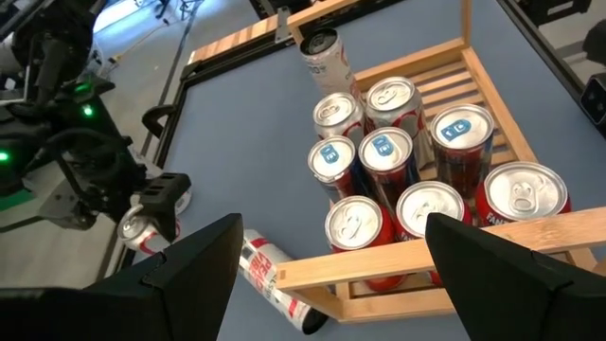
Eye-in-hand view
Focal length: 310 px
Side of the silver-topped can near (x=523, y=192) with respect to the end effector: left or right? Right
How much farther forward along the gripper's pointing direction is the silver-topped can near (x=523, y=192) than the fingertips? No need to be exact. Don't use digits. One hundred twenty-three millimetres
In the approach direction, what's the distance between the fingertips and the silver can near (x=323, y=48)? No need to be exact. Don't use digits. Three hundred thirty-one millimetres
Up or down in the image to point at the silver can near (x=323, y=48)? Up
